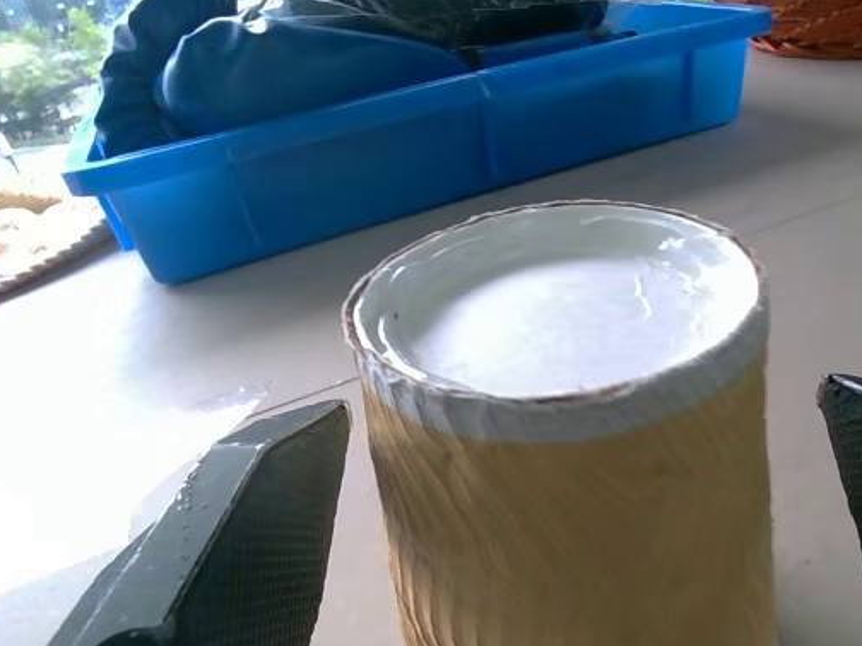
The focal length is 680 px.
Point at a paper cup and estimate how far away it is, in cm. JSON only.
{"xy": [561, 356], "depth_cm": 7.8}
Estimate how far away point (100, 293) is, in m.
0.318
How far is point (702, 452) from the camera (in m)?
0.080
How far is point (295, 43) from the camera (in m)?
0.280
